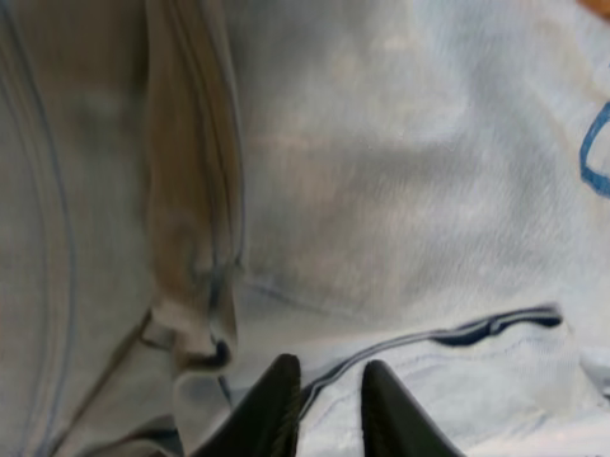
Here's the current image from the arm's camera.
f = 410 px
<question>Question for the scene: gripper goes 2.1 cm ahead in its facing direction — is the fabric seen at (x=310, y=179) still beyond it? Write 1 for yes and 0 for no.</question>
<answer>1</answer>
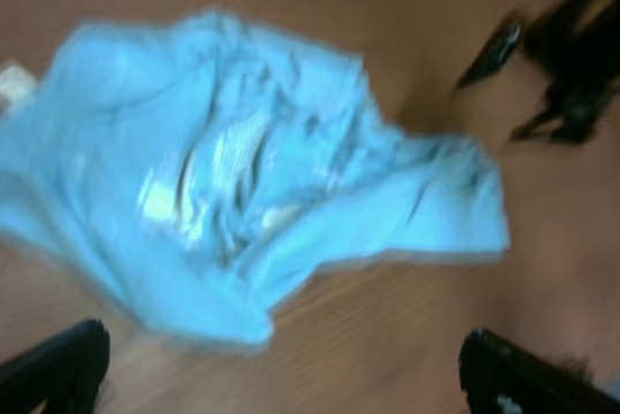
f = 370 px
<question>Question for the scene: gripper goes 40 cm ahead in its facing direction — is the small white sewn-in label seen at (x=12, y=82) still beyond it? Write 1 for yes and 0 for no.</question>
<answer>0</answer>
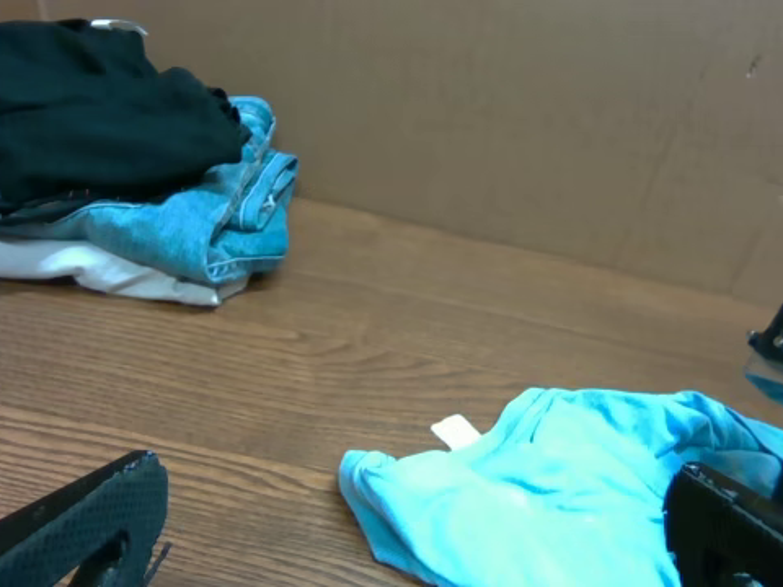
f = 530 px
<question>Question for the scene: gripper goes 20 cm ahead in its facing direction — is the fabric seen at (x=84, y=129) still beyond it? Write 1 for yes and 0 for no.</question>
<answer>1</answer>
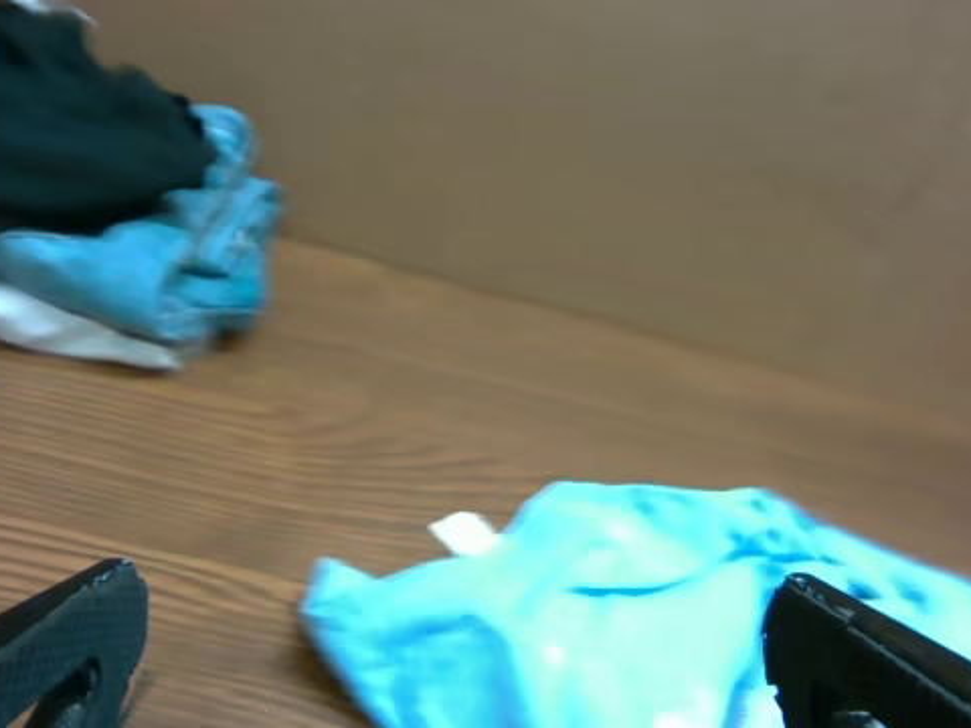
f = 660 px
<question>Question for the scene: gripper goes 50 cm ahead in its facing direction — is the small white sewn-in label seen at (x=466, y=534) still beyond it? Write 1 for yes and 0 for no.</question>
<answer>0</answer>
